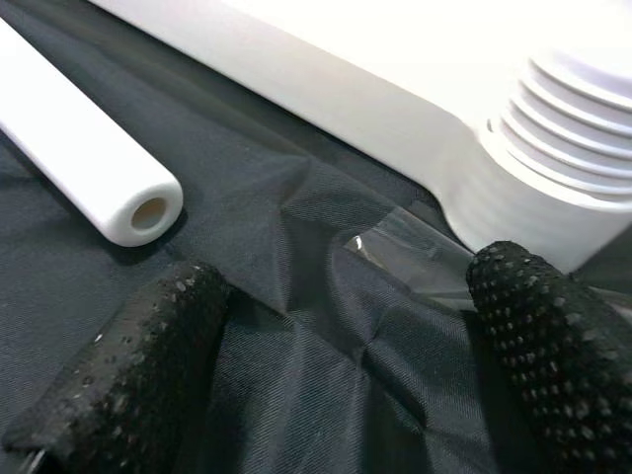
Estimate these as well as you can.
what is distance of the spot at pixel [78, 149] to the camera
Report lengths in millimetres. It's about 111 mm away.
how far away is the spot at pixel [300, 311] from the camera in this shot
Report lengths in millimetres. Estimated at 103 mm.
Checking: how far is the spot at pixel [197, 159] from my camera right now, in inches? The spot at pixel [197, 159] sits about 5.5 in away.
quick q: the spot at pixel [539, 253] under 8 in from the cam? yes
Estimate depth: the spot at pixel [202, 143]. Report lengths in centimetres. 14.4 cm.
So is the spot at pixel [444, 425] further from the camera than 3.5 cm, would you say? yes
